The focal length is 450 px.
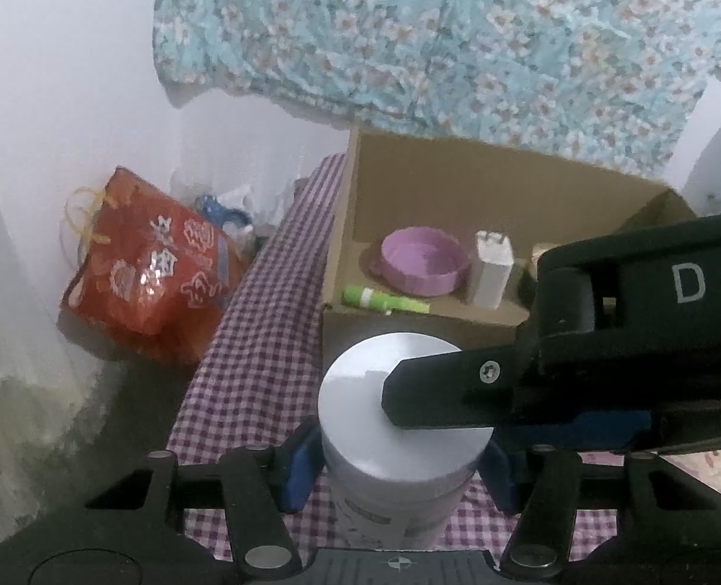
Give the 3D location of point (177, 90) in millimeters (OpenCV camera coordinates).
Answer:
(-441, -482, 931)

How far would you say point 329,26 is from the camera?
0.81 metres

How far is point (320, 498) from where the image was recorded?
0.23 meters

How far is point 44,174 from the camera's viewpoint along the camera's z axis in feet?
1.91

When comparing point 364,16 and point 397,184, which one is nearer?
point 397,184

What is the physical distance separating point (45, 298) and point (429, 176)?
67.3 centimetres

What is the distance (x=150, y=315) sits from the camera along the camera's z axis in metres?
0.66

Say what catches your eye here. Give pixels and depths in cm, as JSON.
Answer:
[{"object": "checkered cloth", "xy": [257, 346], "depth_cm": 30.9}, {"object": "red bag", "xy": [152, 265], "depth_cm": 66.7}, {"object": "flat white lid", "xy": [360, 416], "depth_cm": 11.4}]

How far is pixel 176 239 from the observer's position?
764mm

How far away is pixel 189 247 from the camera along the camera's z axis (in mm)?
778

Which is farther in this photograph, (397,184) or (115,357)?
(115,357)

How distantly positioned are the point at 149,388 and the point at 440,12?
945 millimetres

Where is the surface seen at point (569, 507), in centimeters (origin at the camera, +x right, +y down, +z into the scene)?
(3.8, 3.9, 7.0)

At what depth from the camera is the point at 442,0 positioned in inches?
29.43

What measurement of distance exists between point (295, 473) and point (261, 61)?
38.70 inches

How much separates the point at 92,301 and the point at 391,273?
48.0cm

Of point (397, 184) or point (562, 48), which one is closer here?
point (397, 184)

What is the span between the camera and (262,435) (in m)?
0.26
